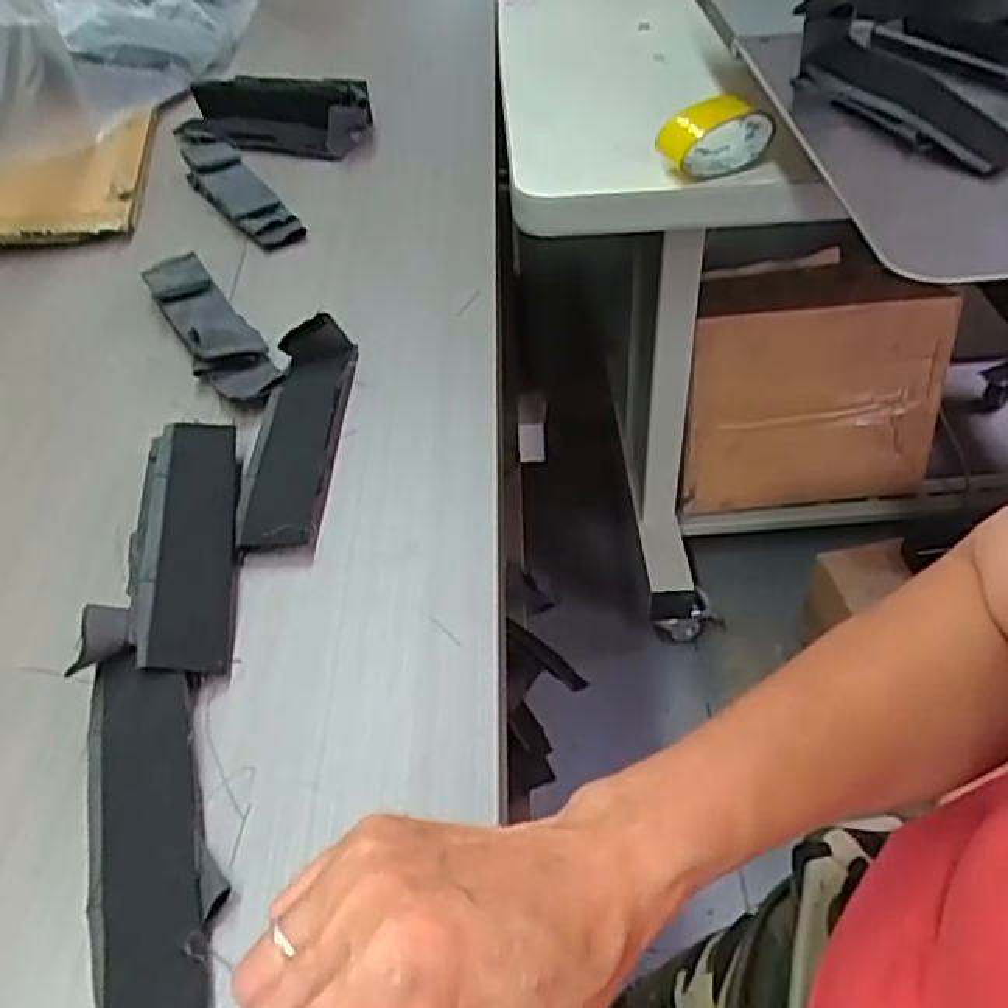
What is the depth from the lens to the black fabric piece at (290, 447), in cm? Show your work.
Edges: (323, 312), (269, 553)
Physical size parallel to the image plane ~ 15.5 cm
Size in the image = sqrt((323 - 269)**2 + (553 - 312)**2) = 247 px
Focal length ~ 880 px
Depth = focal length * physical size / size in the image = 880 * 15.5 / 247 = 55.2 cm
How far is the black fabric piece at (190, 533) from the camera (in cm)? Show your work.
Edges: (185, 422), (181, 671)
Physical size parallel to the image plane ~ 14.0 cm
Size in the image = sqrt((185 - 181)**2 + (671 - 422)**2) = 249 px
Depth = focal length * physical size / size in the image = 880 * 14.0 / 249 = 49.5 cm
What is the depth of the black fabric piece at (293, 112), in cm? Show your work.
Edges: (201, 114), (373, 121)
Physical size parallel to the image plane ~ 17.7 cm
Size in the image = sqrt((373 - 201)**2 + (121 - 114)**2) = 172 px
Depth = focal length * physical size / size in the image = 880 * 17.7 / 172 = 90.6 cm
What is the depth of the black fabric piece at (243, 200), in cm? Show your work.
Edges: (182, 137), (282, 247)
Physical size parallel to the image plane ~ 13.8 cm
Size in the image = sqrt((282 - 182)**2 + (247 - 137)**2) = 149 px
Depth = focal length * physical size / size in the image = 880 * 13.8 / 149 = 81.5 cm
